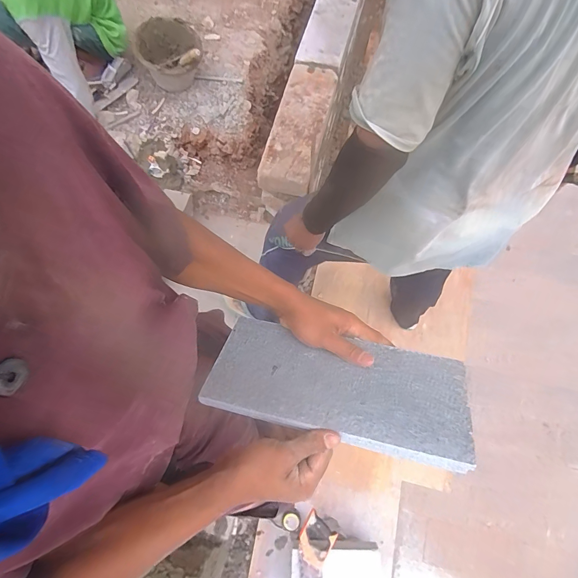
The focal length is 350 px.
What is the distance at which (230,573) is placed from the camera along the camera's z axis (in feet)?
4.23

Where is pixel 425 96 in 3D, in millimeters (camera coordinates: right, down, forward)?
(169, -237, 431)

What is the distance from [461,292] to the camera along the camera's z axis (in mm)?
1517

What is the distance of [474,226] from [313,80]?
3.805ft

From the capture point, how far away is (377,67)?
0.45 m

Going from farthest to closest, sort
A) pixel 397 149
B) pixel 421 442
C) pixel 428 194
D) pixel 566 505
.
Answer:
pixel 566 505 → pixel 428 194 → pixel 397 149 → pixel 421 442

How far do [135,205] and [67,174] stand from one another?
0.09 metres

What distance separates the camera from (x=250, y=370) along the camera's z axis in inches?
17.04

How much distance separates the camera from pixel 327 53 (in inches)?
60.30

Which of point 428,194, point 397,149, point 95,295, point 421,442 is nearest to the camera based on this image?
point 95,295

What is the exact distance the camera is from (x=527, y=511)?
1307 millimetres

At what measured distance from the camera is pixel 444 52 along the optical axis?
39.7 cm

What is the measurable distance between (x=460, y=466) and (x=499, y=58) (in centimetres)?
44.5

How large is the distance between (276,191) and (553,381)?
1350 mm

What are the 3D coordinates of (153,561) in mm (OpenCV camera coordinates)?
(-125, 252, 323)

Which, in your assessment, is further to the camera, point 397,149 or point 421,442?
point 397,149

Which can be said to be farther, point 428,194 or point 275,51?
point 275,51

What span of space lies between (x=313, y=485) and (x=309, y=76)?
1588mm

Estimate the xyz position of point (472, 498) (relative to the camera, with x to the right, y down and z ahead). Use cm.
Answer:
(70.0, 80.1, 133.8)

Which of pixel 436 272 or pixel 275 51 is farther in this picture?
pixel 275 51

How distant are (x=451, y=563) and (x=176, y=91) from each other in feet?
7.15

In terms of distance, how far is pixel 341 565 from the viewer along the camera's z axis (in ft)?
3.81

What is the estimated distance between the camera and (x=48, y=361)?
217mm
